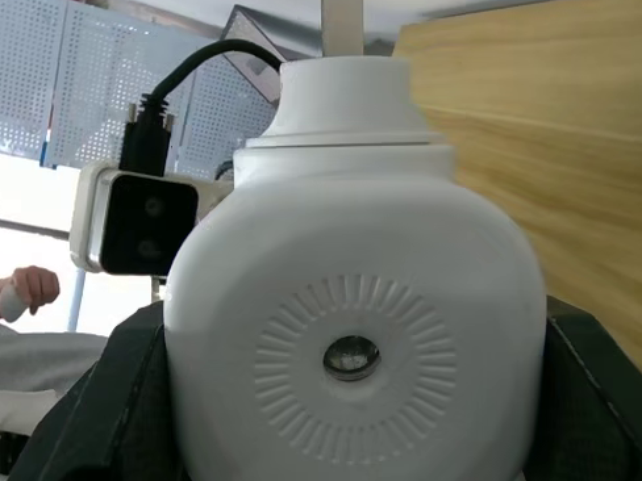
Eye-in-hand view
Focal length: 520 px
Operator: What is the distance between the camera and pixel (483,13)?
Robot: 52.7 centimetres.
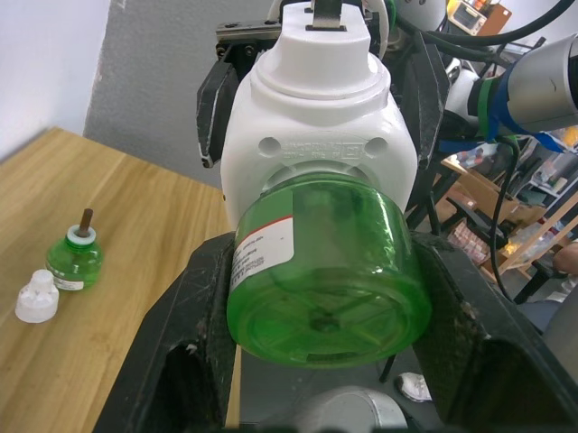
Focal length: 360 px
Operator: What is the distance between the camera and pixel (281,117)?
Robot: 8.3 centimetres.
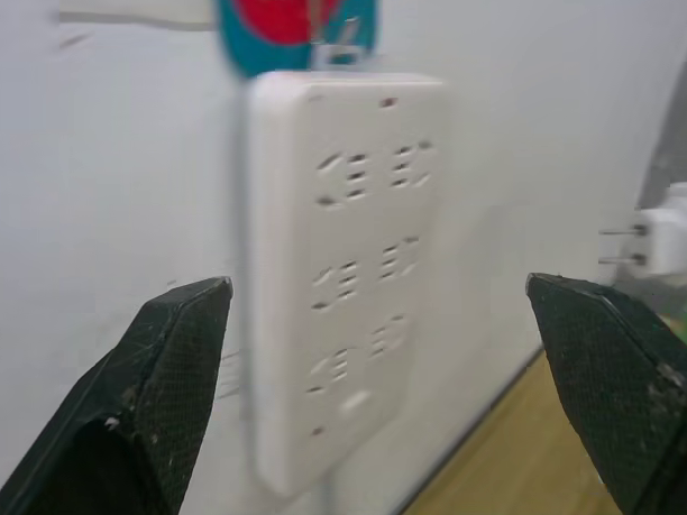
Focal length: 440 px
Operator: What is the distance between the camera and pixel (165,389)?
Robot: 6.7 centimetres.
